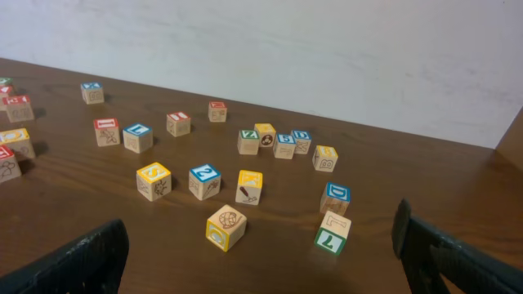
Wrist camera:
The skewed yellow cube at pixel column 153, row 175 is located 10 inches from the end effector's fingertips.
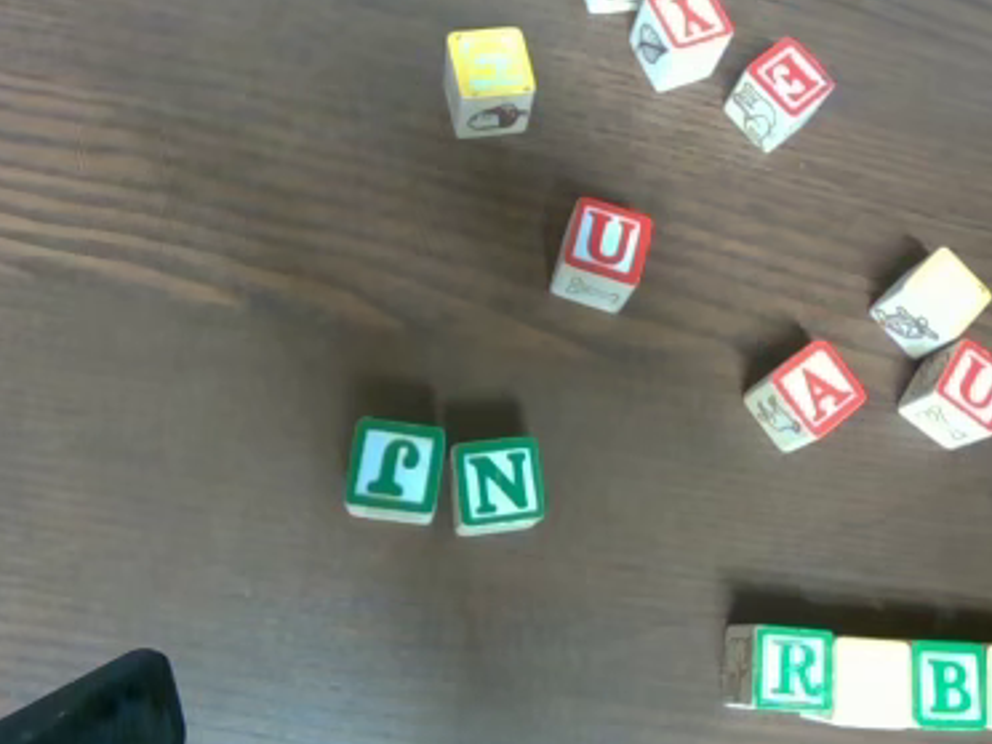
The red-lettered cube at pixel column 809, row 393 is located 10 inches from the end effector's fingertips.
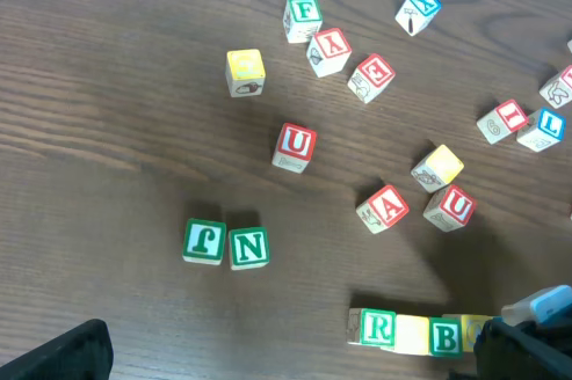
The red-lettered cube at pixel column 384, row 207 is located 10 inches from the end effector's fingertips.
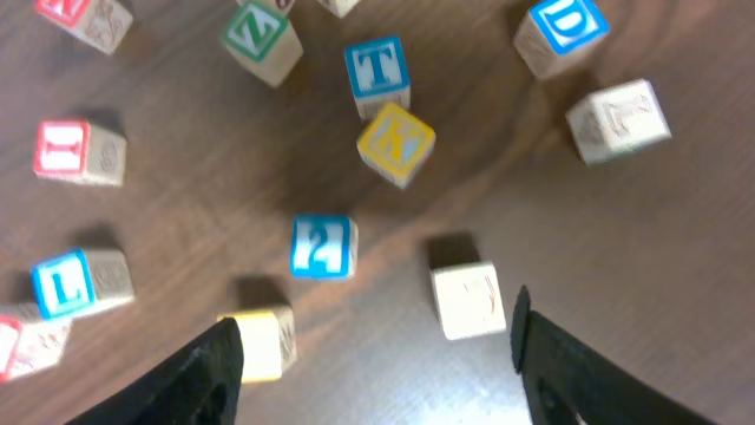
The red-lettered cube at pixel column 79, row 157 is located 8 inches from the end effector's fingertips.
